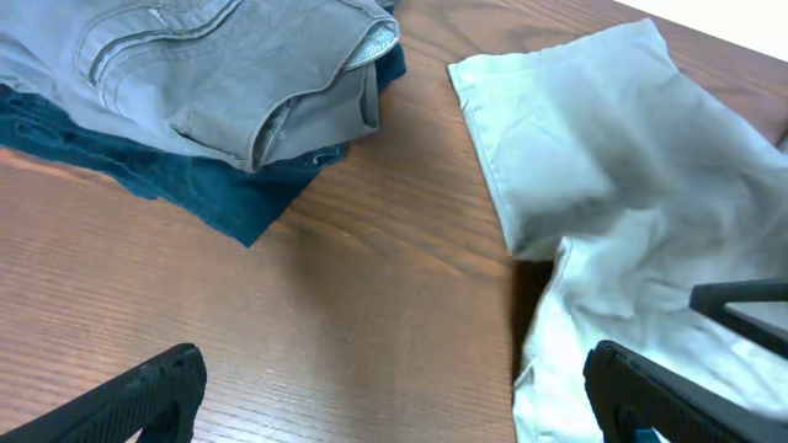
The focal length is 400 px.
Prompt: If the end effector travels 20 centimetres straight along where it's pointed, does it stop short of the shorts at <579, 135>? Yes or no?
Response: Yes.

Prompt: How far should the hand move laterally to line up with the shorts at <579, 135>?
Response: Right 0.174 metres.

